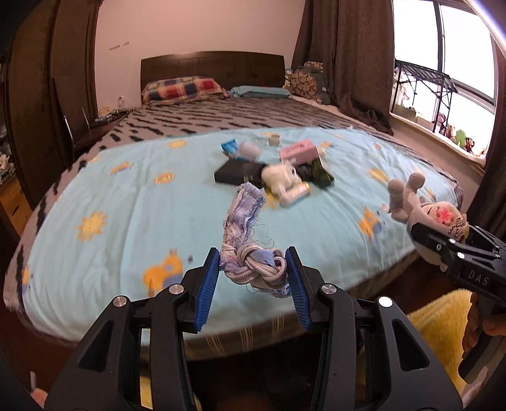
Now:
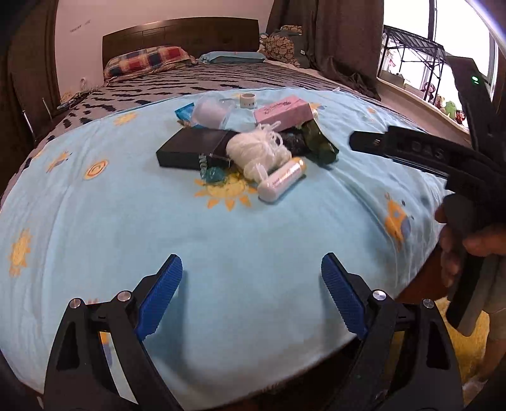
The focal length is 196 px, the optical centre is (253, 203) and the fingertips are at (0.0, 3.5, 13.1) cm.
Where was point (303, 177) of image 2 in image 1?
[308, 195]
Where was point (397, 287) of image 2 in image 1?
[370, 268]
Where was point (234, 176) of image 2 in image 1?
[265, 191]
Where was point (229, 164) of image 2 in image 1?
[262, 184]
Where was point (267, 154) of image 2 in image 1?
[286, 180]
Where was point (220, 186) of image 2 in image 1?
[256, 197]
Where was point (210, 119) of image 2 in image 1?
[249, 155]
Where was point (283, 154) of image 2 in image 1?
[296, 180]
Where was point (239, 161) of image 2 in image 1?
[268, 183]
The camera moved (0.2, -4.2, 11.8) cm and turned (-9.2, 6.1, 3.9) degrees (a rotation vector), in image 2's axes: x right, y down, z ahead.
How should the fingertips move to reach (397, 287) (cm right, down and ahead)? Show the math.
In image 1: (370, 268)
Lens distortion: too large to triangulate
Depth ≈ 14.2 cm
Right of the camera ≈ 14.4 cm
Down from the camera ≈ 8.3 cm
Offset = (right, down, depth) - fingertips = (14.4, 8.3, 14.2) - (0.0, 3.5, 13.1) = (14.4, 4.8, 1.1) cm
Between the fingers? no
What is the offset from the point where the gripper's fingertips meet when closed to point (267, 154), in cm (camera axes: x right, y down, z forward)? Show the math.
In image 1: (286, 180)
Lens distortion: small
Without the rotation = (286, 180) rotated by (9.2, -6.1, -3.9) degrees = (263, 146)
Shift in y = 146 - 154 = -8 px, too small to triangulate
Depth ≈ 18.3 cm
Right of the camera = (x - centre x) · depth / focal length = (267 - 253) · 18.3 / 196 = 1.3 cm
Down from the camera = (y - centre y) · depth / focal length = (154 - 203) · 18.3 / 196 = -4.6 cm
Offset = (right, down, depth) - fingertips = (1.3, -4.6, 18.3) - (0.0, 3.5, 13.1) = (1.3, -8.1, 5.2) cm
Between the fingers? no
